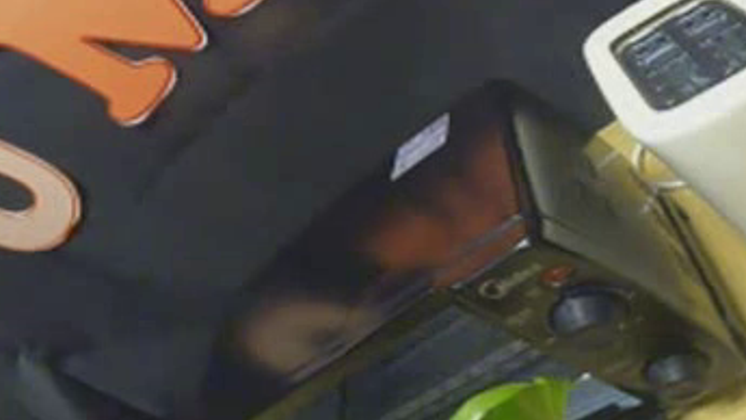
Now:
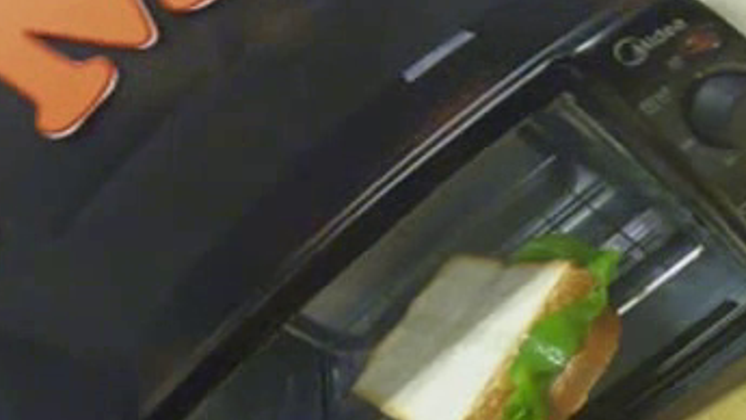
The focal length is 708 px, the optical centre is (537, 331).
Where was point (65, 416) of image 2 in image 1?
[155, 332]
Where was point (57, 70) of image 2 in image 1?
[119, 69]
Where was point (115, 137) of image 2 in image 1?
[182, 122]
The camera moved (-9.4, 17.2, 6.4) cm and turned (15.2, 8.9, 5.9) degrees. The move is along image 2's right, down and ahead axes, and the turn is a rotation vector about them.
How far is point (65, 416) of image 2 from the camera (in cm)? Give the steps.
In image 1: (155, 332)
Lens distortion: too large to triangulate
Depth: about 71.9 cm
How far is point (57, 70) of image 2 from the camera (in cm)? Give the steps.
In image 1: (119, 69)
Lens distortion: too large to triangulate
Depth: about 50.7 cm
